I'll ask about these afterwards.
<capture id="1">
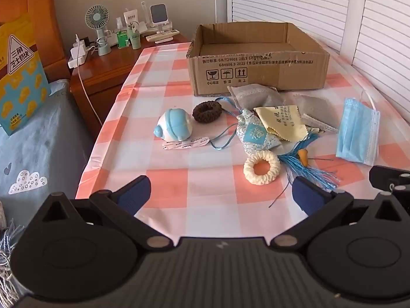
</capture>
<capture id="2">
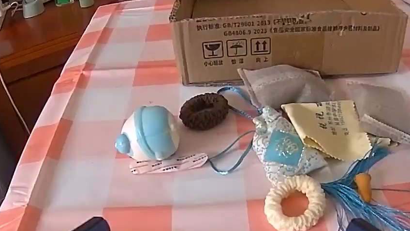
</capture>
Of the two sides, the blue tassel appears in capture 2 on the right.
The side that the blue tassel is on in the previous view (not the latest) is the right.
